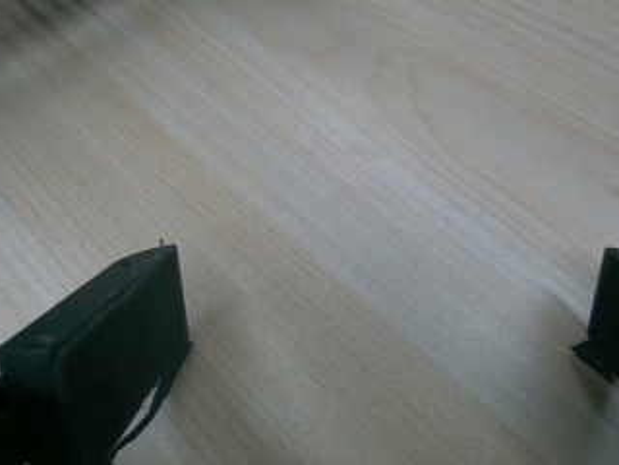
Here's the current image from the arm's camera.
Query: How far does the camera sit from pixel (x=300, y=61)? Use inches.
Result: 5.7 in.
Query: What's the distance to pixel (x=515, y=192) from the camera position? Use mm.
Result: 116 mm.
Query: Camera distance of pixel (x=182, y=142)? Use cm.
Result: 13.6 cm.
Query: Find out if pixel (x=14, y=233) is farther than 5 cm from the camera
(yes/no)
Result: Yes.
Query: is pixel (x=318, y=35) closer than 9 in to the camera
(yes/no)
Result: Yes.
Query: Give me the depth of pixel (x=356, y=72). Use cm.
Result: 14.1 cm.
